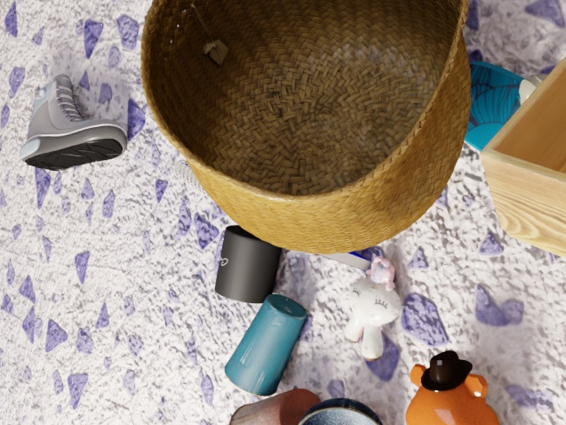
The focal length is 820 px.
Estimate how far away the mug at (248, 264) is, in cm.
110.8
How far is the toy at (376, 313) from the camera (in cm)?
98.2
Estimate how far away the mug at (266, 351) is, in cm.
108.4
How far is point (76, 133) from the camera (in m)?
1.322
